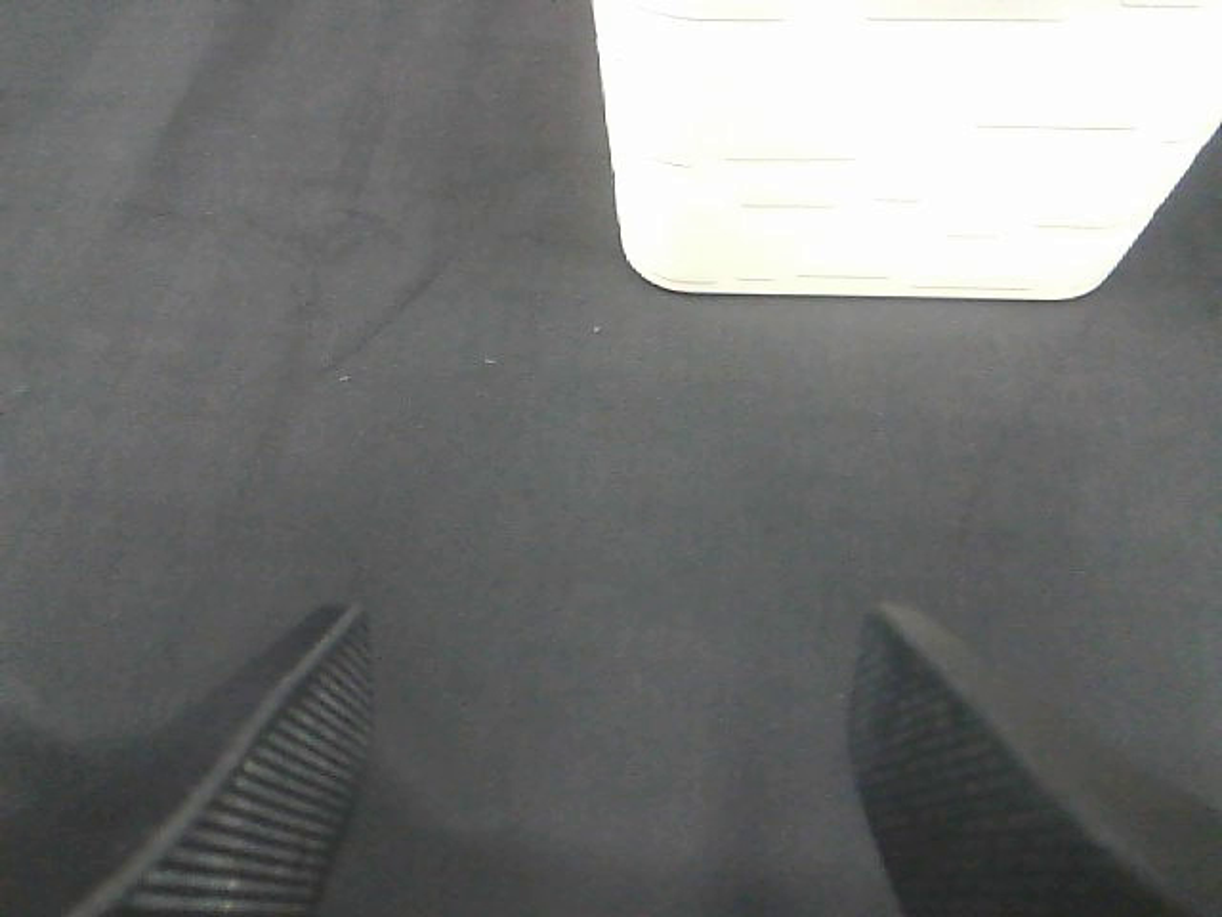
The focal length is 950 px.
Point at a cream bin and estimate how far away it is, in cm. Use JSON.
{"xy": [879, 153], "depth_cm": 34.5}
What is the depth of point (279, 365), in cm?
41.1
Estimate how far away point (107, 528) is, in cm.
37.0
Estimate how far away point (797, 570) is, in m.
0.352
